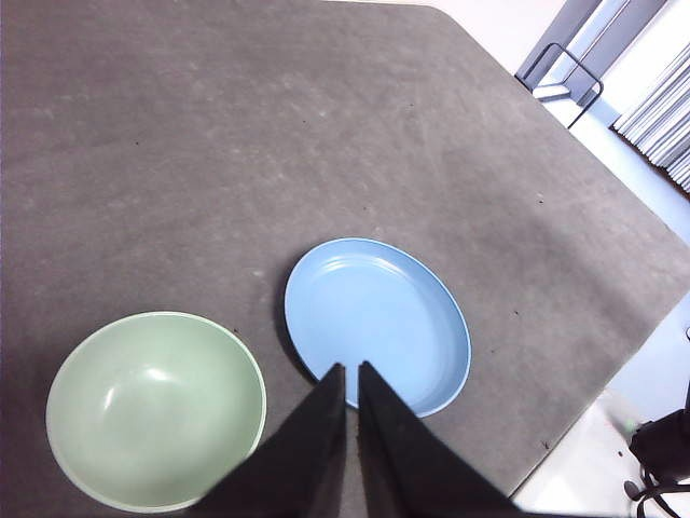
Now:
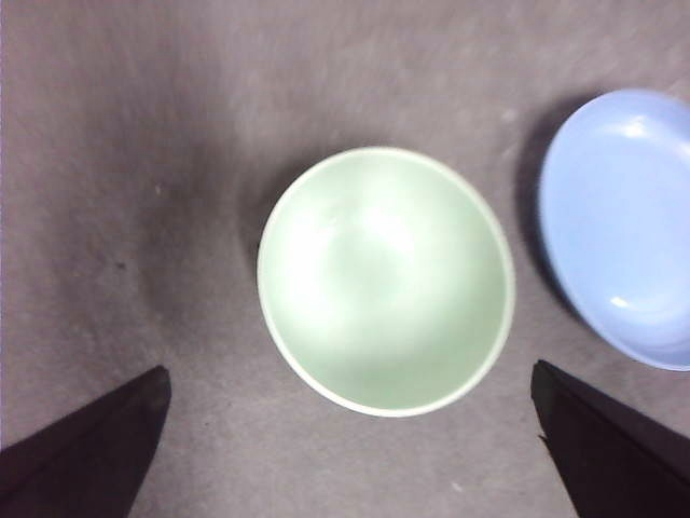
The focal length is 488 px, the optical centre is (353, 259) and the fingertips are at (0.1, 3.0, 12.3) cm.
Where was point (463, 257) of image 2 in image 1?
[231, 378]
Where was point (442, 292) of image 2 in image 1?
[221, 411]
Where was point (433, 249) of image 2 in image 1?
[209, 380]
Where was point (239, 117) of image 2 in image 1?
[30, 322]
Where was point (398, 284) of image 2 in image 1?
[183, 416]
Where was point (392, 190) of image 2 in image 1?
[163, 343]
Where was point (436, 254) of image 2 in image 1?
[211, 383]
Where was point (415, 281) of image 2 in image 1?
[199, 409]
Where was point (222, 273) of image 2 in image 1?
[25, 450]
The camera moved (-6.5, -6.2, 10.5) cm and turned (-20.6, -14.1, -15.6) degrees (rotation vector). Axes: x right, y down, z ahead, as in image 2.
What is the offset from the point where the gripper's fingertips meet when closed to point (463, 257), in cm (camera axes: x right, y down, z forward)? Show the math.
Same point in image 1: (231, 378)
Lens distortion: small
With the camera's turn undone = (231, 378) rotated by (20.6, 14.1, 15.6) degrees = (352, 181)
Parallax in x = 352 - 463 = -111 px
Pixels from centre = 352 - 353 = -1 px
Depth = (focal length * move right - pixels from centre * move ahead) / parallax = (488 * (-6.5) - (-1) * 10.5) / (-111) = (-3172 - (-10.5)) / (-111) = -3161.5 / (-111) = 28.5 cm
Right of the camera = (x - centre x) * depth / focal length = (463 - 353) * 28.5 / 488 = 6.4 cm
Down from the camera = (y - centre y) * depth / focal length = (257 - 259) * 28.5 / 488 = -0.1 cm
Offset = (right, down, depth) - fingertips = (6.4, -0.1, 28.5) - (0.1, 3.0, 12.3) = (6.3, -3.1, 16.2) cm
If I closed now, would that point be between the fingertips? no
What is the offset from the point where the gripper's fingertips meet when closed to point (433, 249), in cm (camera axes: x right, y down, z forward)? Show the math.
Same point in image 1: (209, 380)
Lens distortion: small
With the camera's turn undone = (209, 380) rotated by (20.6, 14.1, 15.6) degrees = (332, 177)
Parallax in x = 332 - 433 = -101 px
Pixels from centre = 332 - 353 = -21 px
Depth = (focal length * move right - pixels from centre * move ahead) / parallax = (488 * (-6.5) - (-21) * 10.5) / (-101) = (-3172 - (-220.5)) / (-101) = -2951.5 / (-101) = 29.2 cm
Right of the camera = (x - centre x) * depth / focal length = (433 - 353) * 29.2 / 488 = 4.8 cm
Down from the camera = (y - centre y) * depth / focal length = (249 - 259) * 29.2 / 488 = -0.6 cm
Offset = (right, down, depth) - fingertips = (4.8, -0.6, 29.2) - (0.1, 3.0, 12.3) = (4.7, -3.6, 16.9) cm
If I closed now, would that point be between the fingertips? no
